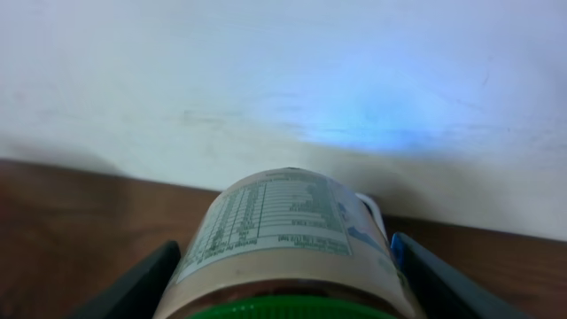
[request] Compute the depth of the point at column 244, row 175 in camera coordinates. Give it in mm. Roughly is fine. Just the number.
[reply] 382
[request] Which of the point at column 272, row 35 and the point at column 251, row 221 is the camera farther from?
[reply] point at column 272, row 35
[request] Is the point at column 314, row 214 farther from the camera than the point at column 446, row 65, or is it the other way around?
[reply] point at column 446, row 65
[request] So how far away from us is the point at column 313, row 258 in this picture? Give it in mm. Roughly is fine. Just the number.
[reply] 62
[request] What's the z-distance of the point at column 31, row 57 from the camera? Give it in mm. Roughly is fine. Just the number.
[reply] 331
